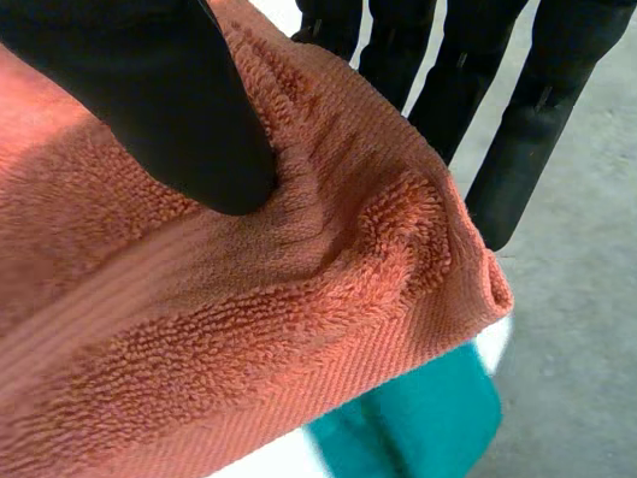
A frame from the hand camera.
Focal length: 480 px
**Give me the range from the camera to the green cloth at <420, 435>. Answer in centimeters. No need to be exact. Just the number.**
33

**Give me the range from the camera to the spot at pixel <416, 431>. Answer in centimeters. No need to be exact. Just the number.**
33

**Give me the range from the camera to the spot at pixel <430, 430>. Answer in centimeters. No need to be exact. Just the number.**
35

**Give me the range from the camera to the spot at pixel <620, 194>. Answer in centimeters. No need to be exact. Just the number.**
57

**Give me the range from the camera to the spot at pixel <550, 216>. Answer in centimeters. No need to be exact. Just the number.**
63

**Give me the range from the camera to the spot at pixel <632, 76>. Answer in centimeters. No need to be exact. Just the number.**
52

